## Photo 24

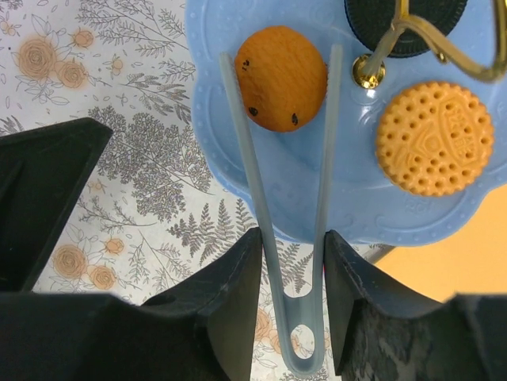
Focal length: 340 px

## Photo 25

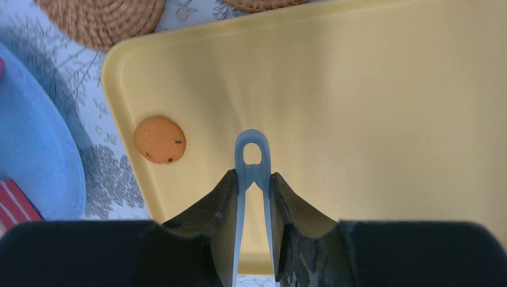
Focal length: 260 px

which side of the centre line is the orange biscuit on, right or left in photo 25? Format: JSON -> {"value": "left"}
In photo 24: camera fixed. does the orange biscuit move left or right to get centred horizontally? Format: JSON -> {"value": "left"}
